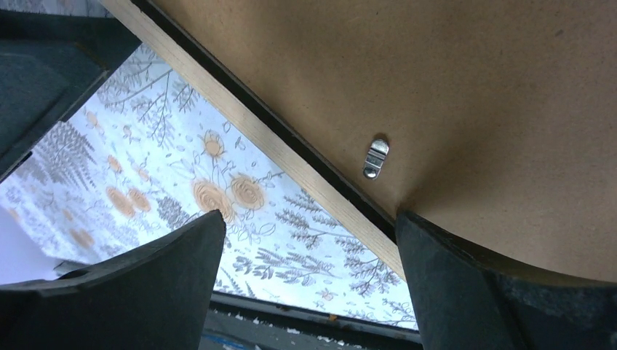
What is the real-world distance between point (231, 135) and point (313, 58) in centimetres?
8.2

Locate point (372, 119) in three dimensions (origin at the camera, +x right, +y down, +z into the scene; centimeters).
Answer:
(2.6, -2.5, 13.2)

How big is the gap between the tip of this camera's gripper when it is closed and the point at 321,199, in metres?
0.011

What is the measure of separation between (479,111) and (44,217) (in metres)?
0.623

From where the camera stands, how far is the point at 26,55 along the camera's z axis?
0.335ft

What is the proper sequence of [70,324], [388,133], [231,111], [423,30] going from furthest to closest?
1. [231,111]
2. [388,133]
3. [423,30]
4. [70,324]

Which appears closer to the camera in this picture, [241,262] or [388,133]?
[388,133]

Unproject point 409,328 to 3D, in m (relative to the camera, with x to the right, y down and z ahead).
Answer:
(0.067, 0.101, 0.211)

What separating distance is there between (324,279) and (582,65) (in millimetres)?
184

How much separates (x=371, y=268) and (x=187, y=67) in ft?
0.502

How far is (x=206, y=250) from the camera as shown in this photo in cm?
12.2

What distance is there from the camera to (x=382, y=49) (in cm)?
11.6

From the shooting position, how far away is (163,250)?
0.093 metres

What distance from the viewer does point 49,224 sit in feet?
1.626

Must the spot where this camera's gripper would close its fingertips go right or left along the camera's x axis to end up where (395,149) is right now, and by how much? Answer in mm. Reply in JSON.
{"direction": "right", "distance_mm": 37}

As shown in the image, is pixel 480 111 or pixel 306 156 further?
pixel 306 156

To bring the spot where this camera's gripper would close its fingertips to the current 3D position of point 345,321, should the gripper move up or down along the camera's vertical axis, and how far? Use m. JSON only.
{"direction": "down", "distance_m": 0.095}

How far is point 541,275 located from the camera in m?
0.070

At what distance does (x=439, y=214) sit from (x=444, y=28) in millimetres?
77

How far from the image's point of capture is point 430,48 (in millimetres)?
108

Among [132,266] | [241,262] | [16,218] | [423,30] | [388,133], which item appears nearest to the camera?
[132,266]

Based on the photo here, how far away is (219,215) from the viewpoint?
141 mm

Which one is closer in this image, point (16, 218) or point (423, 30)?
point (423, 30)

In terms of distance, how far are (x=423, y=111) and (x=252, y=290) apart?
0.230m

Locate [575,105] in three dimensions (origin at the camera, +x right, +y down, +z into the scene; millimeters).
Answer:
(84, -23, 99)

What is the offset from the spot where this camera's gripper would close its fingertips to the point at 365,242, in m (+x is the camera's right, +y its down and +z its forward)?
(0.028, 0.014, 0.009)

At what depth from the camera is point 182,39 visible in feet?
0.492
